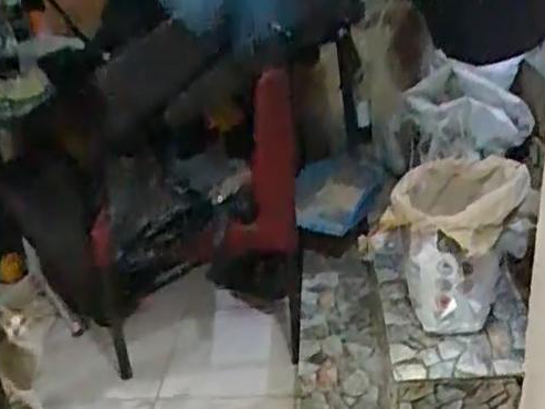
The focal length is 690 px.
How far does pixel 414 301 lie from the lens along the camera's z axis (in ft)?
4.890

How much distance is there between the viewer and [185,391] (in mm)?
1765

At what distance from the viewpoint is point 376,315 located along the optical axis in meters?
1.727

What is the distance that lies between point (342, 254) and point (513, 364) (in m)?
0.574

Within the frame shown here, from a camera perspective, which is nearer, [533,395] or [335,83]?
[533,395]

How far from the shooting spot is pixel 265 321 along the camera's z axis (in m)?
2.067

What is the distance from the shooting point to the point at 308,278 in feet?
6.101

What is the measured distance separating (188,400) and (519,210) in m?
0.954

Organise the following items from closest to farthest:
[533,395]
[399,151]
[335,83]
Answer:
1. [533,395]
2. [335,83]
3. [399,151]

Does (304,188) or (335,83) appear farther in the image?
(304,188)

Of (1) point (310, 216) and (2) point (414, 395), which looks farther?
(1) point (310, 216)

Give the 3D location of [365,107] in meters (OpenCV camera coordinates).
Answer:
(0.274, -0.285, 2.023)

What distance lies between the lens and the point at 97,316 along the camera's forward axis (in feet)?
7.173

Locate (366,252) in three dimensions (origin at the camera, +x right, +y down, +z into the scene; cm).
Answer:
(20.0, 10.2, 145.9)

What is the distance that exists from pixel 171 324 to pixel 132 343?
180 millimetres

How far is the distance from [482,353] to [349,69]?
73.1 cm

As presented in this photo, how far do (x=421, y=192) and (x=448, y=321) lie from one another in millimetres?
266

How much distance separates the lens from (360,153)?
6.760ft

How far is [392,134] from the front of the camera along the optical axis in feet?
6.412

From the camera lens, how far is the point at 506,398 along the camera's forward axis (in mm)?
1351

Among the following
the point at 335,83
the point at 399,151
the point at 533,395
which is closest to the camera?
the point at 533,395

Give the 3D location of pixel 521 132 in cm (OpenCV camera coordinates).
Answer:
(62.2, -18.1, 170.9)

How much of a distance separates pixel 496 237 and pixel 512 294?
0.213m
